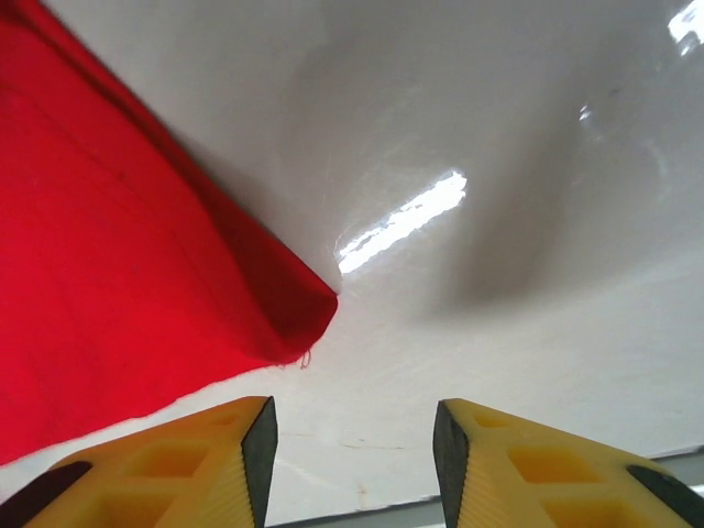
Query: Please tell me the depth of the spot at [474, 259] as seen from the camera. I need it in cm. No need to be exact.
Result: It's about 9 centimetres away.
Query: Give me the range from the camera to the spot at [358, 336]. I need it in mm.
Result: It's 116 millimetres away.
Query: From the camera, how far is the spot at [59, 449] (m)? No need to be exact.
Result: 0.21 metres.
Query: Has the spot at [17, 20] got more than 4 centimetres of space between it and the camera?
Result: Yes
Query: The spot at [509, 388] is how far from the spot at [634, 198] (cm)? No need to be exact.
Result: It's about 6 centimetres.
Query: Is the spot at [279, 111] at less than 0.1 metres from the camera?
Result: Yes
